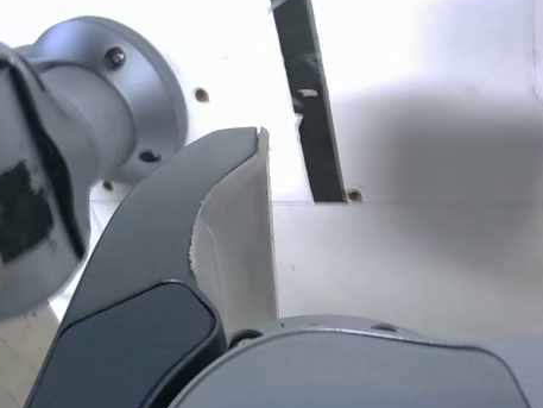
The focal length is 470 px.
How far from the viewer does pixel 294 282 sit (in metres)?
0.320

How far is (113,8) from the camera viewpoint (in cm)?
24.7

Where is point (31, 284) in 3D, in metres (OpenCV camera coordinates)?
(-0.112, 0.038, 0.216)

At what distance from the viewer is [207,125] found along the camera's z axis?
0.271 meters

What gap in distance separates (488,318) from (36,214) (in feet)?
0.844

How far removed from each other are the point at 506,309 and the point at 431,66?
0.155 metres

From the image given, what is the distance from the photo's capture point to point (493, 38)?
198 mm

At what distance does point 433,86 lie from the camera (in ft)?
0.715

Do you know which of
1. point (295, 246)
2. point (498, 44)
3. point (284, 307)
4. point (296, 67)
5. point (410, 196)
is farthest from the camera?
point (284, 307)

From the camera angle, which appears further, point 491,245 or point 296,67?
point 491,245

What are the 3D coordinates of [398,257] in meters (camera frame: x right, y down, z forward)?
(0.076, 0.032, 0.281)

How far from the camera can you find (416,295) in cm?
29.3

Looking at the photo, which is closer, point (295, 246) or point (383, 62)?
point (383, 62)

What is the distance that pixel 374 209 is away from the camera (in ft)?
0.876

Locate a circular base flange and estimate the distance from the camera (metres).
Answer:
[130, 93], 0.255 metres

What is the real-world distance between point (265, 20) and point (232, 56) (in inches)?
1.07

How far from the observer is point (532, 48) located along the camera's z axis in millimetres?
196
